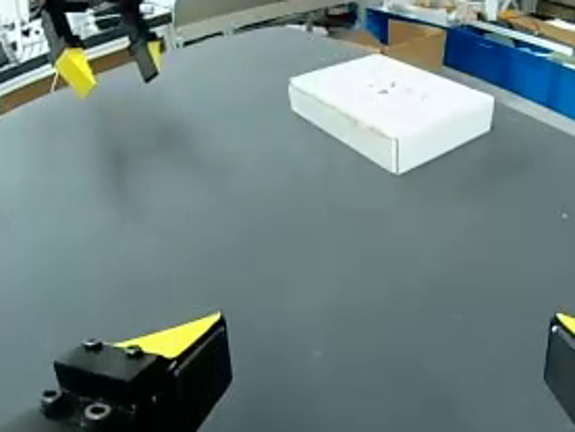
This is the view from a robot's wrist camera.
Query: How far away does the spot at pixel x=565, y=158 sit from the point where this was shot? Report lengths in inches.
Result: 14.4 inches
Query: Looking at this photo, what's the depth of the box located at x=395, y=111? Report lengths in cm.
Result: 40.9 centimeters
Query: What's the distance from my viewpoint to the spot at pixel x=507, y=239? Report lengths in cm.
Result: 29.7 centimeters
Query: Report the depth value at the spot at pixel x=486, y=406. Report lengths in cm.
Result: 20.1 centimeters
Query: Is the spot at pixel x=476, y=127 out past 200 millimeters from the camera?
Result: Yes
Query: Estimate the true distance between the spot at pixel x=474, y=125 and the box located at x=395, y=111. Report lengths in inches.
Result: 3.4 inches
